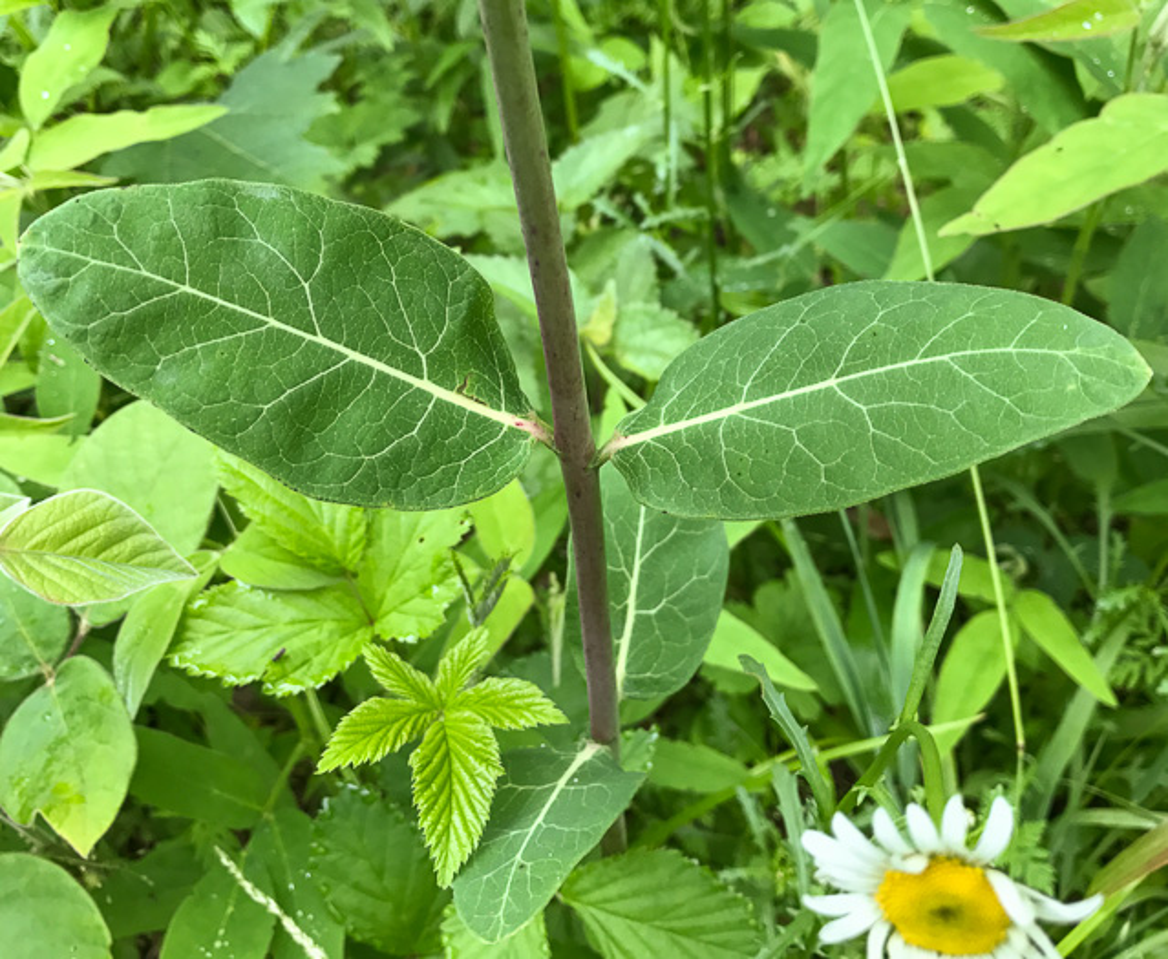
Physically, the broad green leaf @ (863,399) is about 10 cm in length.
The estimate for the length of the leaf midrib @ (320,342) is 10 cm.
